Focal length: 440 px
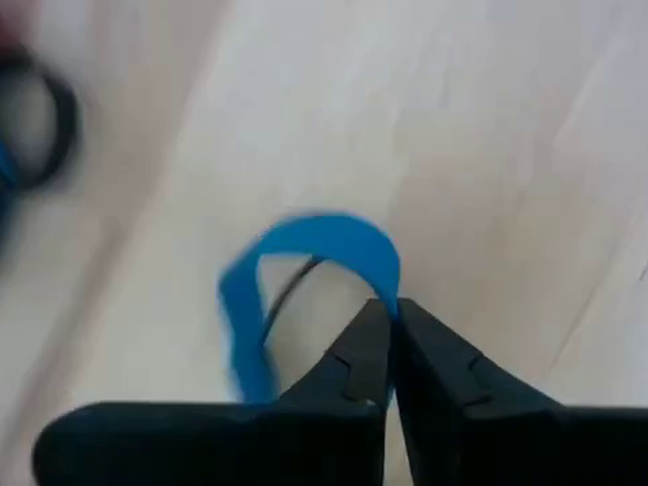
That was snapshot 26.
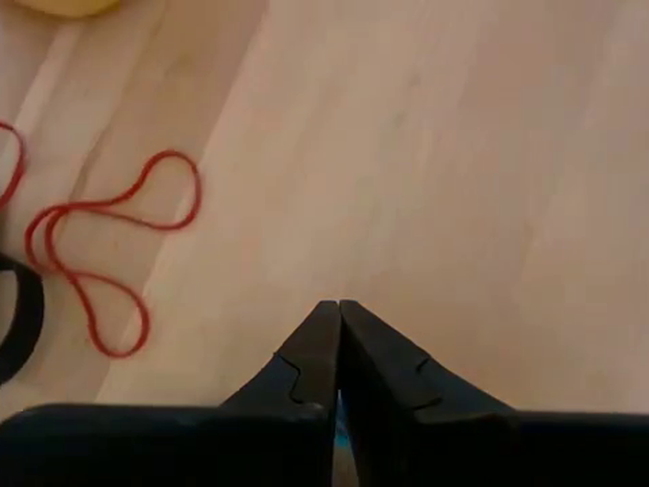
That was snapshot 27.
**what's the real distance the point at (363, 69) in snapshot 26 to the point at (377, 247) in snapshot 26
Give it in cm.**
7.2 cm.

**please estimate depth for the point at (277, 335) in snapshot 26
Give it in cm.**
19.1 cm.

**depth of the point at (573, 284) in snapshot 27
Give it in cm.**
17.5 cm.

